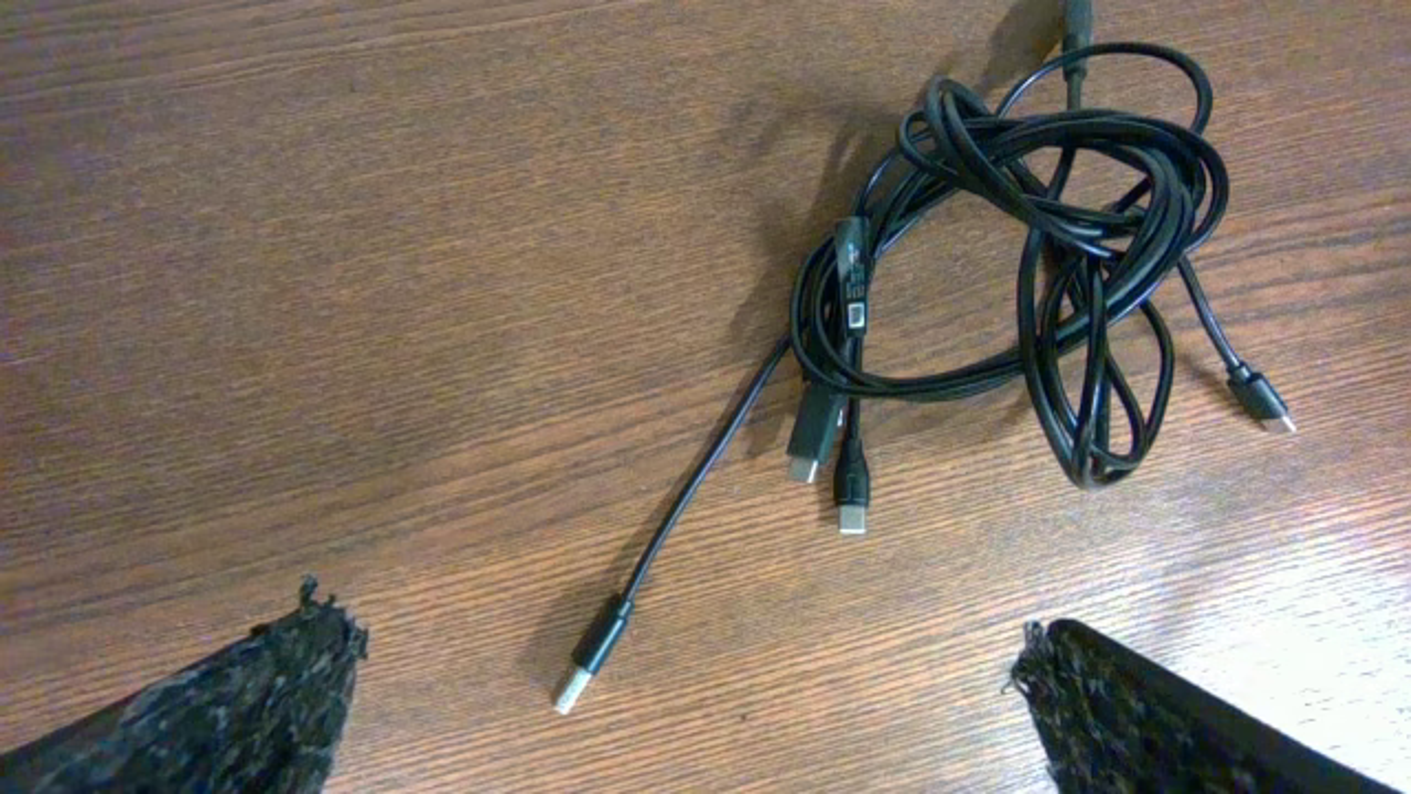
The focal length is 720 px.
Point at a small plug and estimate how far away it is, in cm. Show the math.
Pixel: (1251, 387)
Edge pixels: (1230, 369), (1291, 430)
Apparent size = √((1291 - 1230)² + (430 - 369)²) = 86 px
Real size ≈ 2.8 cm
Depth = focal length × real size / apparent size = 720 × 2.8 / 86 = 23.4 cm
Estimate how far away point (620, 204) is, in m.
0.236
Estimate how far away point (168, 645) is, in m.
0.205
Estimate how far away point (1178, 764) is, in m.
0.071
